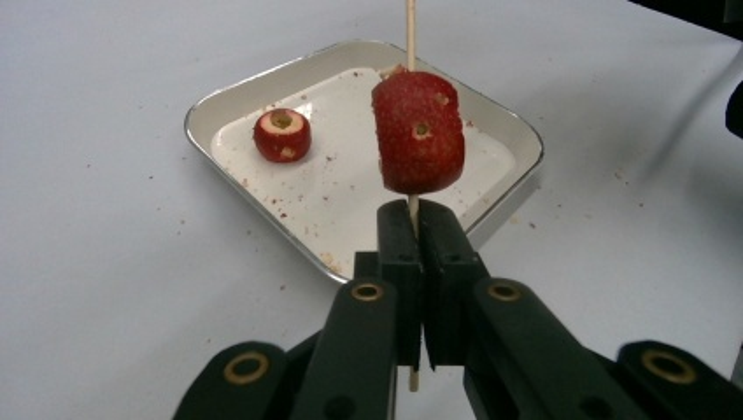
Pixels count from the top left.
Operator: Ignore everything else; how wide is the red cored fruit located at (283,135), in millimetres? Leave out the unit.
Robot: 28
